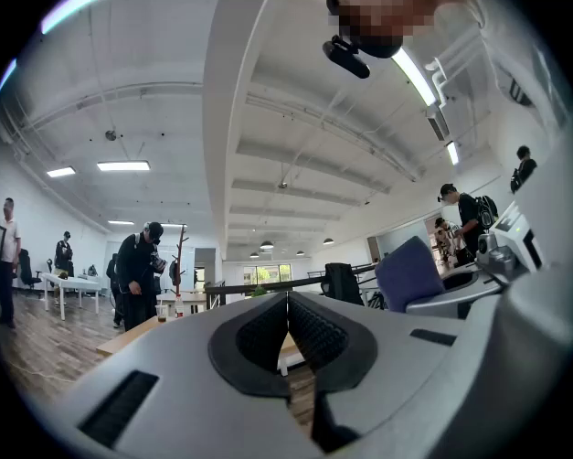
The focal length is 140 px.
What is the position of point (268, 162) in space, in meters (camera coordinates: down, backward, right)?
(-1.665, -3.205, -0.454)

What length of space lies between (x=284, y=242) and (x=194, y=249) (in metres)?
4.068

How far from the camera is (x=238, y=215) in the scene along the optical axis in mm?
5326

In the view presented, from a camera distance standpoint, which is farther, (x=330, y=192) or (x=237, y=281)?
(x=237, y=281)

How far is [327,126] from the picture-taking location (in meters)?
2.052

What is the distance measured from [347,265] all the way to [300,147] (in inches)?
102.85

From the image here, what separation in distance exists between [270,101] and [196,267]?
572.3cm

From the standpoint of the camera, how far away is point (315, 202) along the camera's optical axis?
206.86 inches

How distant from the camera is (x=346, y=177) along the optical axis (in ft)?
12.074

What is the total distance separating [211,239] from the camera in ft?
17.241

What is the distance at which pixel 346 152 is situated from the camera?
2.956 metres

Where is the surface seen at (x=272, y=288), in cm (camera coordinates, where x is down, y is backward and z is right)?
(65.1, -145.6, -15.1)

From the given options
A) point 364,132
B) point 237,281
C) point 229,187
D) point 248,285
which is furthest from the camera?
point 237,281

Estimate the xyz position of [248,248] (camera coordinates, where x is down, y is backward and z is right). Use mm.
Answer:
(913, -6552, -1860)

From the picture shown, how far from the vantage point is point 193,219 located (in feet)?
16.419

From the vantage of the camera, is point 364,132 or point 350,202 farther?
point 350,202

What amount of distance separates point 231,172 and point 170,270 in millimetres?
2916

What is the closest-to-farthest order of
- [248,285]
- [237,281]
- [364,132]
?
[248,285] → [364,132] → [237,281]

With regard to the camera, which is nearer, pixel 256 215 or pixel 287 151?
pixel 287 151

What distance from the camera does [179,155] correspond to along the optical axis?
2435 millimetres

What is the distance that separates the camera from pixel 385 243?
594.8 cm

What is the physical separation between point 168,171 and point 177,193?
103.7 cm

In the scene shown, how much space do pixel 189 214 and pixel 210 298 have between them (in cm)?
489.2
